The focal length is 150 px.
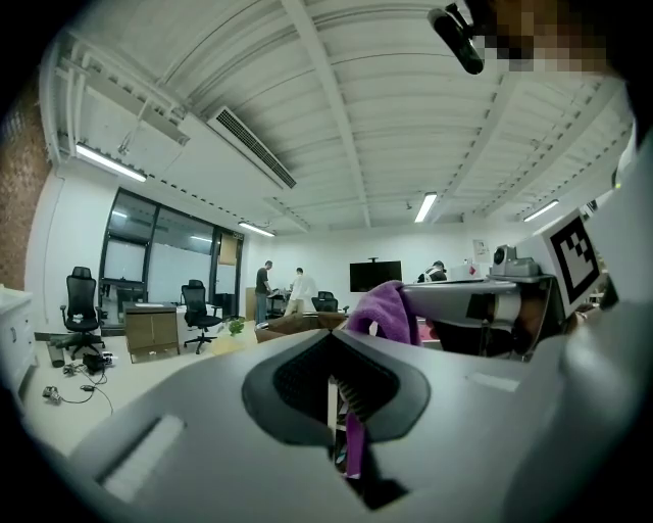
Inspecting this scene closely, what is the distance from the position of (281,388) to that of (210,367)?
3.6 centimetres

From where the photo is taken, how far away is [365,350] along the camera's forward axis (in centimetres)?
7.7

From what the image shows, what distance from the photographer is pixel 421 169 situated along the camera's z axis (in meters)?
2.181

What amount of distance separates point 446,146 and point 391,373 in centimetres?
287.3

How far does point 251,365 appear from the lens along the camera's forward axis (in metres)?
0.061

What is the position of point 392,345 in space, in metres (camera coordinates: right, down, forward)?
(0.038, 0.055, 0.079)

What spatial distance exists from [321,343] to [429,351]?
0.066 m

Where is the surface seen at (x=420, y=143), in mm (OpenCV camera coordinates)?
(1327, -1547, 1727)

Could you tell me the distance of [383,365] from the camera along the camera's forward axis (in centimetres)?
6.3

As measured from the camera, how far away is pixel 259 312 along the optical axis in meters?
3.273

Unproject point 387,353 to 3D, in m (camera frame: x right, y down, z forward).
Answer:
(0.032, 0.055, 0.071)

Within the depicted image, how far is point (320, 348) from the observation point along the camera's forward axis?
0.093 metres

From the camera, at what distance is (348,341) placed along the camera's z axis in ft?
0.296

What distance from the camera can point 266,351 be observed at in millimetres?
73

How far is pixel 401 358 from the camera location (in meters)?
0.066
